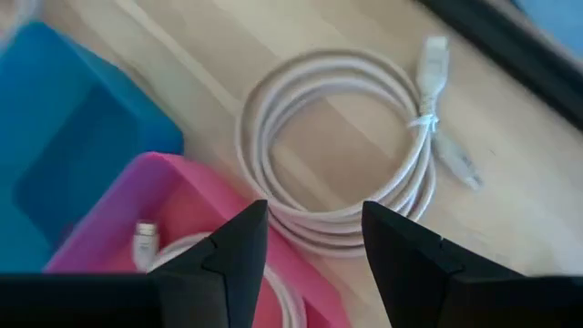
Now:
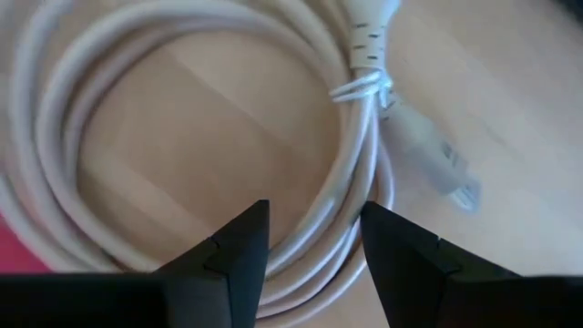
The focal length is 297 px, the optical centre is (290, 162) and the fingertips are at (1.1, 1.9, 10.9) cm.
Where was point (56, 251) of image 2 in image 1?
[264, 192]
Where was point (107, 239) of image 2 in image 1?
[284, 192]
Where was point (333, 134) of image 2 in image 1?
[405, 146]
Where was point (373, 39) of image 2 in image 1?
[431, 100]
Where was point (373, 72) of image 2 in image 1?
[429, 114]
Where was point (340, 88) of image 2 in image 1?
[412, 121]
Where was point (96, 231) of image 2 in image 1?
[278, 188]
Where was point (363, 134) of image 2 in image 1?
[421, 146]
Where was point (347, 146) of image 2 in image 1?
[411, 152]
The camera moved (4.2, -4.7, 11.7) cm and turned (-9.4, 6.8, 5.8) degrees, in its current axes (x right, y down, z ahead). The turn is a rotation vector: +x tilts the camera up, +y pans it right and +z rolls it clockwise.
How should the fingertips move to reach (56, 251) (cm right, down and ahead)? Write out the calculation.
Match in image 1: (264, 192)
Lens distortion: small
With the camera's turn undone = (264, 192) rotated by (9.4, -6.8, -5.8) degrees = (229, 148)
Parallax in x = 229 - 56 = 173 px
Pixels from centre = 229 - 290 = -61 px
Depth = (focal length * move right - pixels from centre * move ahead) / parallax = (297 * 4.2 - (-61) * 11.7) / 173 = (1247.4 - (-713.7)) / 173 = 1961.1 / 173 = 11.3 cm
Right of the camera = (x - centre x) * depth / focal length = (56 - 290) * 11.3 / 297 = -8.9 cm
Down from the camera = (y - centre y) * depth / focal length = (251 - 162) * 11.3 / 297 = 3.4 cm
From the fingertips = (right, down, depth) - fingertips = (-8.9, 3.4, 11.3) - (1.1, 1.9, 10.9) = (-10.0, 1.5, 0.4) cm
If I closed now, would that point be between the fingertips? no
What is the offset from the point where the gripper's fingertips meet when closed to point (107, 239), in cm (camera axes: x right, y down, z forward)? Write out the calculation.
Match in image 1: (284, 192)
Lens distortion: small
With the camera's turn undone = (284, 192) rotated by (9.4, -6.8, -5.8) degrees = (249, 145)
Parallax in x = 249 - 107 = 142 px
Pixels from centre = 249 - 290 = -41 px
Depth = (focal length * move right - pixels from centre * move ahead) / parallax = (297 * 4.2 - (-41) * 11.7) / 142 = (1247.4 - (-479.7)) / 142 = 1727.1 / 142 = 12.2 cm
Right of the camera = (x - centre x) * depth / focal length = (107 - 290) * 12.2 / 297 = -7.5 cm
Down from the camera = (y - centre y) * depth / focal length = (239 - 162) * 12.2 / 297 = 3.2 cm
From the fingertips = (right, down, depth) - fingertips = (-7.5, 3.2, 12.2) - (1.1, 1.9, 10.9) = (-8.6, 1.3, 1.3) cm
If I closed now, would that point be between the fingertips? no
